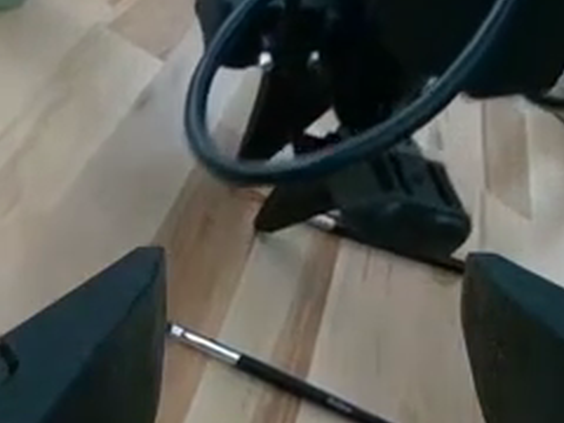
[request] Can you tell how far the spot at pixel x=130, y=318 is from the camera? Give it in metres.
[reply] About 0.084 metres
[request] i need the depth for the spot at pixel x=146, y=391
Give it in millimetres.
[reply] About 95 millimetres
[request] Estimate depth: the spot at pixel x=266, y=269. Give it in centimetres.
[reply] About 37.1 centimetres
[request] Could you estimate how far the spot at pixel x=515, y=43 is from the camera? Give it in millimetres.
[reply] About 219 millimetres
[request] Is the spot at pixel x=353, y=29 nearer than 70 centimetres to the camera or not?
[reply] Yes
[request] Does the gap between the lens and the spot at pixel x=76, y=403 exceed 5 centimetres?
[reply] Yes
